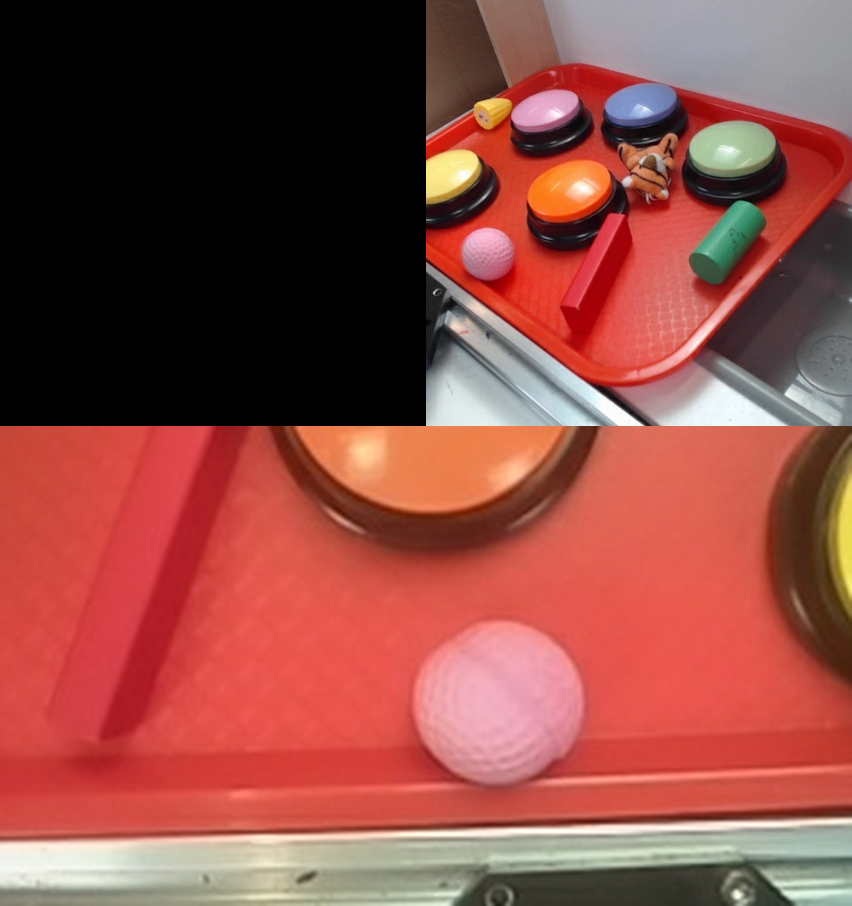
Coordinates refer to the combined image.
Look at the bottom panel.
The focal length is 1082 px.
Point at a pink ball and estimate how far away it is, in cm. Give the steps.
Pixel: (504, 701)
Edges: (434, 754), (562, 653)
Size in pixels = √((562 - 434)² + (754 - 653)²) = 163 px
Actual size ≈ 4.0 cm
Distance from the camera = focal length × actual size / size in pixels = 1082 × 4.0 / 163 = 26.6 cm
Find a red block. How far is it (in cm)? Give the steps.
Pixel: (155, 560)
Edges: (105, 555), (191, 587)
Size in pixels = √((191 - 105)² + (587 - 555)²) = 92 px
Actual size ≈ 2.3 cm
Distance from the camera = focal length × actual size / size in pixels = 1082 × 2.3 / 92 = 27.1 cm
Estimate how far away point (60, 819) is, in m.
0.28
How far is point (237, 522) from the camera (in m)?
0.29
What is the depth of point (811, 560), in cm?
27.1
